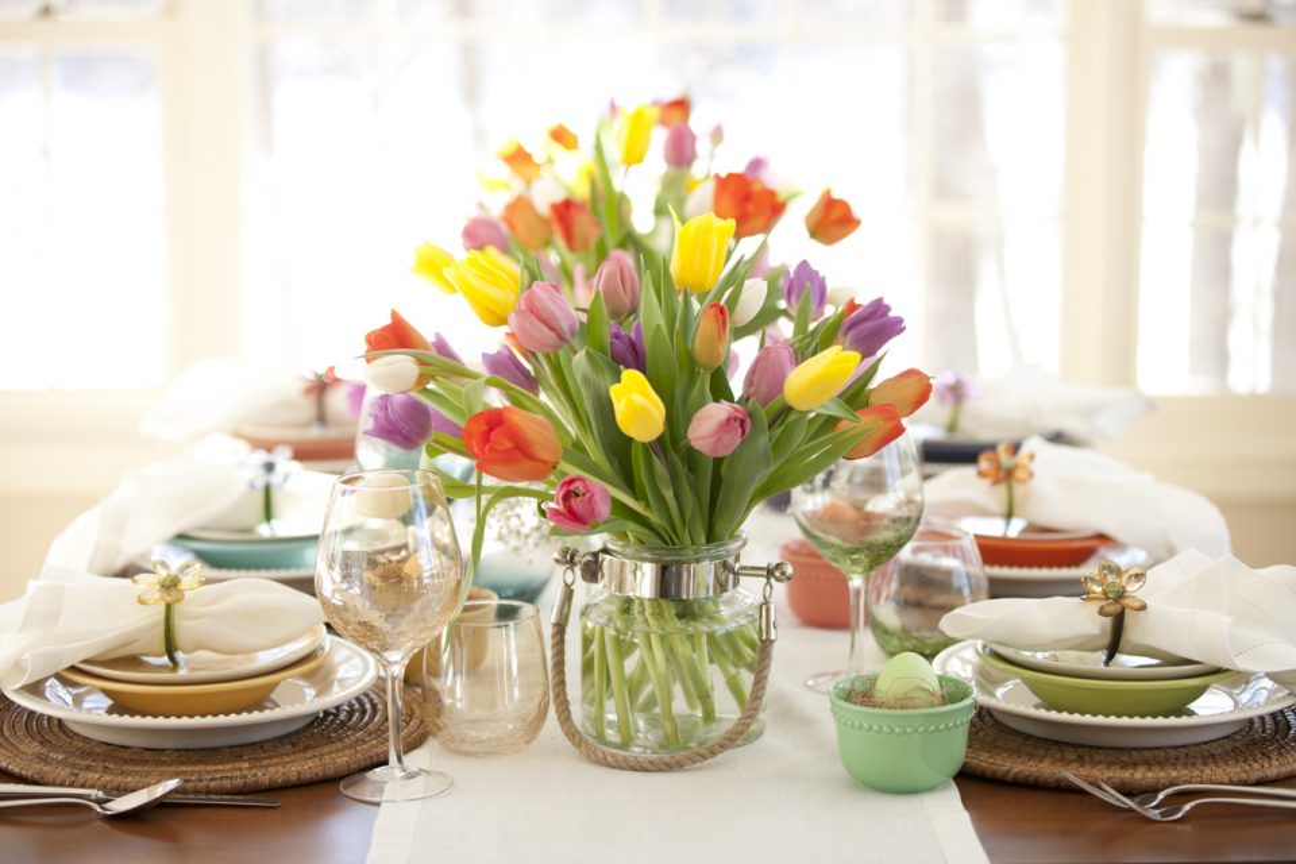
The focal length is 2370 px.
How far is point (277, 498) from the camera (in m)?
2.171
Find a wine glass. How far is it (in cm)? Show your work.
Pixel: (390, 596)
Opposite edges: (385, 471), (396, 798)
Size in pixels = sqrt((396 - 385)^2 + (798 - 471)^2) = 327 px
Actual size: about 20.8 cm
Depth = focal length * actual size / size in pixels = 2370 * 20.8 / 327 = 150.8 cm
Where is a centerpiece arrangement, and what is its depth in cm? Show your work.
Pixel: (647, 397)
Opposite edges: (620, 111), (690, 743)
Size in pixels = sqrt((690 - 620)^2 + (743 - 111)^2) = 636 px
Actual size: about 42.8 cm
Depth = focal length * actual size / size in pixels = 2370 * 42.8 / 636 = 159.5 cm
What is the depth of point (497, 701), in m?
1.599
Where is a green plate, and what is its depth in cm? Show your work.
Pixel: (1110, 691)
Opposite edges: (978, 656), (1231, 675)
Size in pixels = sqrt((1231 - 978)^2 + (675 - 656)^2) = 254 px
Actual size: about 17.1 cm
Depth = focal length * actual size / size in pixels = 2370 * 17.1 / 254 = 159.6 cm
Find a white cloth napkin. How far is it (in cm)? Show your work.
Pixel: (1091, 502)
Opposite edges: (929, 481), (1226, 524)
Size in pixels = sqrt((1226 - 929)^2 + (524 - 481)^2) = 300 px
Actual size: about 26.9 cm
Depth = focal length * actual size / size in pixels = 2370 * 26.9 / 300 = 212.5 cm
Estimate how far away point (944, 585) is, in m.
1.822
